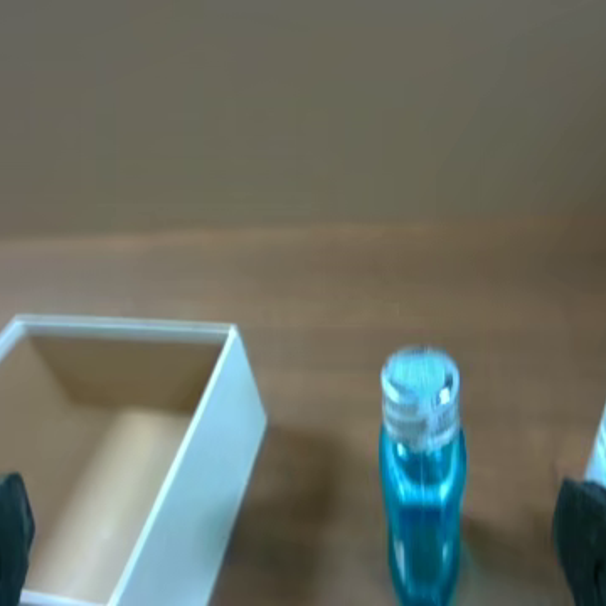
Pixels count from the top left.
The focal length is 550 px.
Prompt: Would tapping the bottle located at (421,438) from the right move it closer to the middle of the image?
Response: yes

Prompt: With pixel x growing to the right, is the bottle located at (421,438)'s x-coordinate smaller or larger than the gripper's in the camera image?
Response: larger

